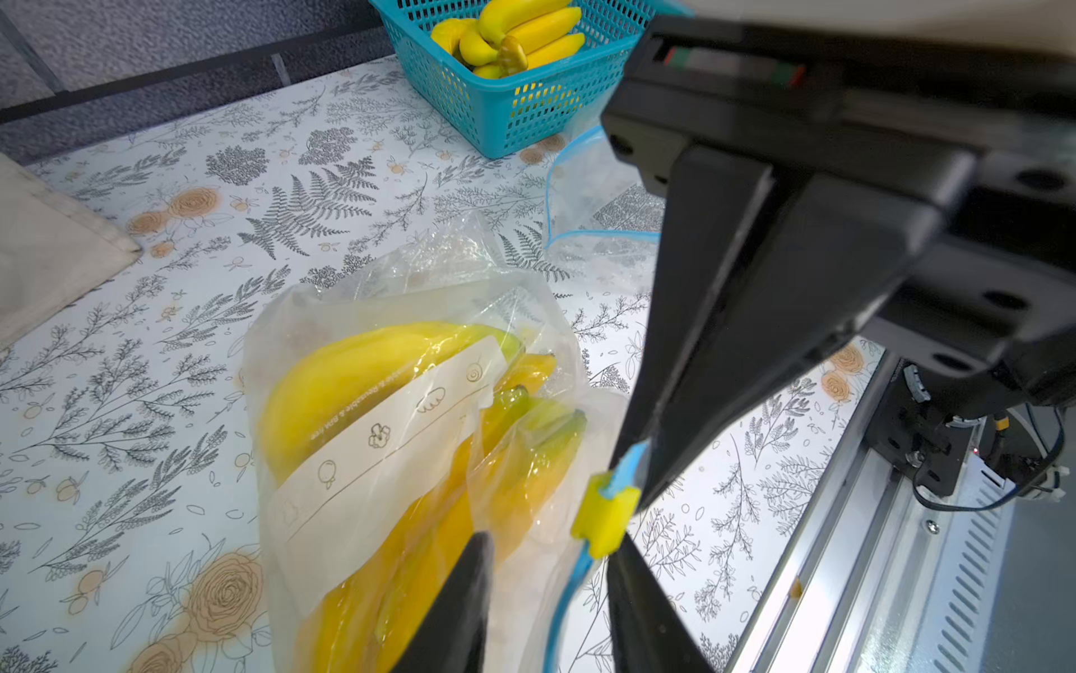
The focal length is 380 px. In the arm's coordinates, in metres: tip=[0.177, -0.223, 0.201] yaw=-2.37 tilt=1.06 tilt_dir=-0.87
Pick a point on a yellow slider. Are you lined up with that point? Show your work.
Yellow slider: pixel (606, 515)
Where the gripper would land if lowered vertically: (509, 580)
Gap right in the image ≈ 0.013 m
Gap up in the image ≈ 0.004 m
Image right, in the arm's axes = (cos(yaw), sin(yaw)) = (cos(-2.37), sin(-2.37)) = (-0.717, -0.697)
Image up, in the arm's axes = (-sin(yaw), cos(yaw)) = (0.697, -0.717)
Move = gap right × image right + gap up × image up = 0.013 × (-0.717, -0.697) + 0.004 × (0.697, -0.717) = (-0.007, -0.012) m
New position = tip + move = (0.177, -0.223) + (-0.007, -0.012) = (0.170, -0.235) m
Length of the move = √((-0.007)² + (-0.012)²) = 0.014 m
Lined up (within 0.02 m)? 0.014 < 0.02, so yes
